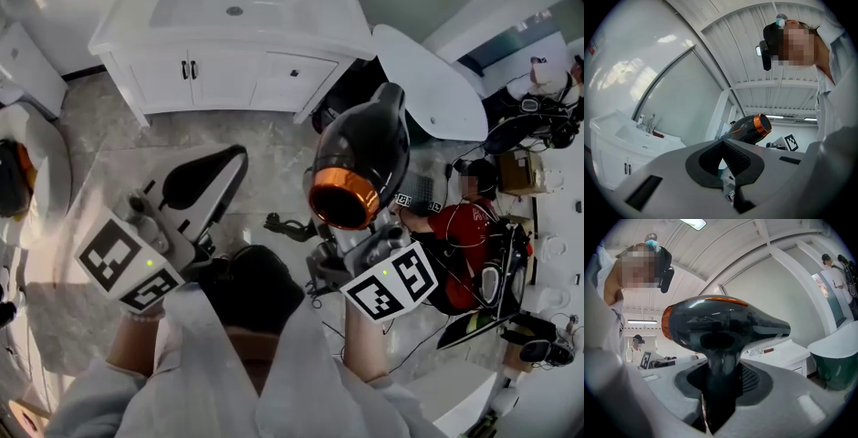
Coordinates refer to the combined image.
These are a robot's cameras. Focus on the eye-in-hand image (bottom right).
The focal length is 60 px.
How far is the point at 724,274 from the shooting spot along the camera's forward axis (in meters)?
1.387

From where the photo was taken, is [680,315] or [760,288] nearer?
[680,315]

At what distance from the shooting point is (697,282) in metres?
1.576

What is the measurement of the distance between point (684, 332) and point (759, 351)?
1.068 meters

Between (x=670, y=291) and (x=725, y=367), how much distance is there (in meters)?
2.376

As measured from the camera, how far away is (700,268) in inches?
49.19

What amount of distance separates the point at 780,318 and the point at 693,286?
2286mm

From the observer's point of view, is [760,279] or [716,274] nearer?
[760,279]

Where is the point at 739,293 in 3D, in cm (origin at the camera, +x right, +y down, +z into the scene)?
(39.1, -77.7, 135.0)

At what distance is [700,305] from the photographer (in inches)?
2.62

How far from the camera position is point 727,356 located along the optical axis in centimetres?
7.3

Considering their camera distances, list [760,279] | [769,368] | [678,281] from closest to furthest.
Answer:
[769,368] < [760,279] < [678,281]

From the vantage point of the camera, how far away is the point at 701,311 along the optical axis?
0.214 ft

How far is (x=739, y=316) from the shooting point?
0.219 ft

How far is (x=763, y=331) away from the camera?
0.073 meters

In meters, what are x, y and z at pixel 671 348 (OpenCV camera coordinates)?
(-2.925, 1.187, 3.091)

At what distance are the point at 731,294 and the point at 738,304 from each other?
1621 millimetres
